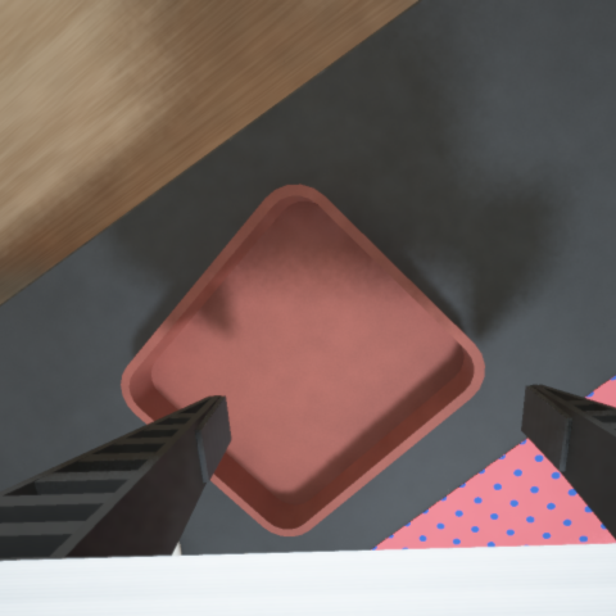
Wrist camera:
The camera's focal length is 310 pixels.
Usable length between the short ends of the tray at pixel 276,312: 0.13 m
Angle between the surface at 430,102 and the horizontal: 0 deg
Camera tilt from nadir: 16 deg
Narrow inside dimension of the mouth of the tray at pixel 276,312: 0.11 m
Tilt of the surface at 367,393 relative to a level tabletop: 0 deg
